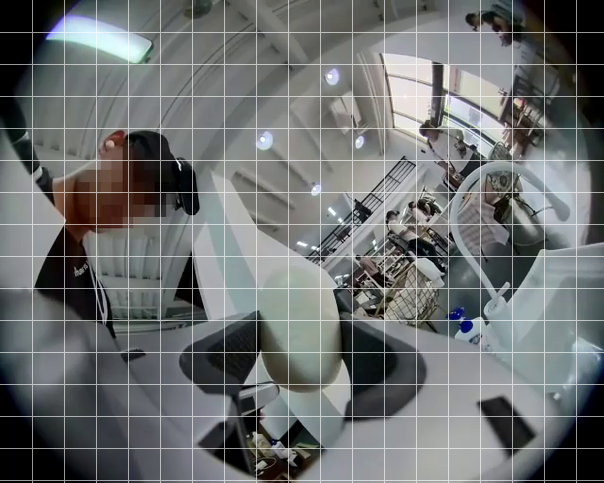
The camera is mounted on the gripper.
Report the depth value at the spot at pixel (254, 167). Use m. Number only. 4.20
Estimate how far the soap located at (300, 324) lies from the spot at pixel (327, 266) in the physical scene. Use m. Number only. 6.06
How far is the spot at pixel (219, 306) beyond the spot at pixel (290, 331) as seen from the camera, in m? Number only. 1.14
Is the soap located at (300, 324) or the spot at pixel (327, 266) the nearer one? soap located at (300, 324)
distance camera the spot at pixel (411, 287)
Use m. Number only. 0.65
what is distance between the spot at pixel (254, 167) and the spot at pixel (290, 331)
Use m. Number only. 5.07
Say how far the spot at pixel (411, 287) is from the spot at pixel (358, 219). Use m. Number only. 5.46
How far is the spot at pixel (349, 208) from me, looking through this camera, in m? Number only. 5.86
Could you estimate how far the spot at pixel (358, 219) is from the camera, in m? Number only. 5.65
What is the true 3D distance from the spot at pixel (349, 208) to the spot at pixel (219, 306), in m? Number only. 5.87
